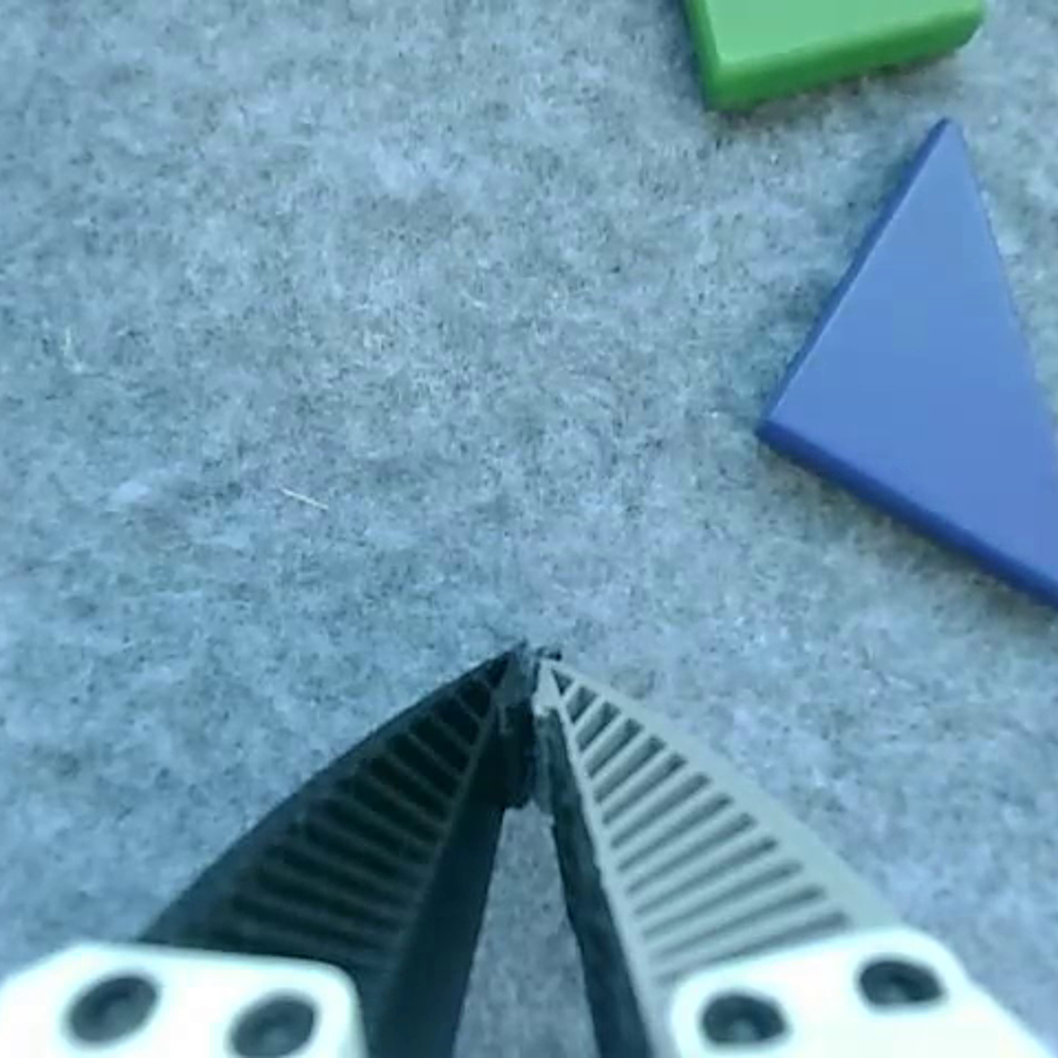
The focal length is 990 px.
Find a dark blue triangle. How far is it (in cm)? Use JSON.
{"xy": [944, 395], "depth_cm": 12.1}
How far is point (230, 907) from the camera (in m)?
0.083
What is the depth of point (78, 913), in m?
0.132
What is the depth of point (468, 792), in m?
0.103
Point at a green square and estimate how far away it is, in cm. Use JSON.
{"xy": [827, 40], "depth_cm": 12.5}
